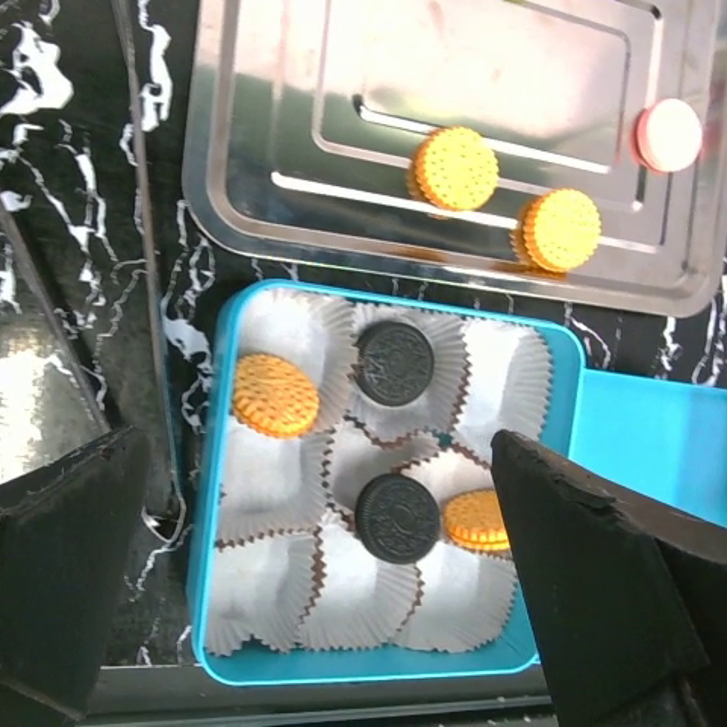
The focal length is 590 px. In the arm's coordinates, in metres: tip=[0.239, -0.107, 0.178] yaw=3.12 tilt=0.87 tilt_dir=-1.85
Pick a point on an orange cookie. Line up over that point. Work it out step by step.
Orange cookie: pixel (276, 400)
Where the gripper would land: (243, 400)
Gap right in the image ~ 0.017 m
Gap up in the image ~ -0.001 m
Image right, in the arm's axes = (cos(yaw), sin(yaw)) = (cos(3.12), sin(3.12)) = (-1.000, 0.022)
Image up, in the arm's axes = (-sin(yaw), cos(yaw)) = (-0.022, -1.000)
Move = gap right * image right + gap up * image up = 0.017 * (-1.000, 0.022) + (-0.001) * (-0.022, -1.000) = (-0.017, 0.001) m
New position = tip + move = (0.239, -0.107) + (-0.017, 0.001) = (0.222, -0.106) m
Length of the move = sqrt((-0.017)**2 + 0.001**2) = 0.017 m
Lined up already (within 0.02 m)? 0.017 < 0.02, so yes
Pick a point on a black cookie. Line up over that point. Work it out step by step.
Black cookie: pixel (397, 514)
Where the gripper would land: (243, 400)
Gap right in the image ~ 0.079 m
Gap up in the image ~ -0.059 m
Image right, in the arm's axes = (cos(yaw), sin(yaw)) = (cos(3.12), sin(3.12)) = (-1.000, 0.022)
Image up, in the arm's axes = (-sin(yaw), cos(yaw)) = (-0.022, -1.000)
Move = gap right * image right + gap up * image up = 0.079 * (-1.000, 0.022) + (-0.059) * (-0.022, -1.000) = (-0.078, 0.061) m
New position = tip + move = (0.239, -0.107) + (-0.078, 0.061) = (0.161, -0.046) m
Length of the move = sqrt((-0.078)**2 + 0.061**2) = 0.099 m
Lined up already (within 0.02 m)? 0.099 >= 0.02, so no
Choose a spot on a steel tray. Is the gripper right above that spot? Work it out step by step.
Steel tray: pixel (317, 94)
Where the gripper would land: (243, 400)
Gap right in the image ~ 0.043 m
Gap up in the image ~ 0.161 m
Image right, in the arm's axes = (cos(yaw), sin(yaw)) = (cos(3.12), sin(3.12)) = (-1.000, 0.022)
Image up, in the arm's axes = (-sin(yaw), cos(yaw)) = (-0.022, -1.000)
Move = gap right * image right + gap up * image up = 0.043 * (-1.000, 0.022) + 0.161 * (-0.022, -1.000) = (-0.047, -0.160) m
New position = tip + move = (0.239, -0.107) + (-0.047, -0.160) = (0.192, -0.267) m
Length of the move = sqrt((-0.047)**2 + (-0.160)**2) = 0.167 m
Lined up (within 0.02 m)? 0.167 >= 0.02, so no
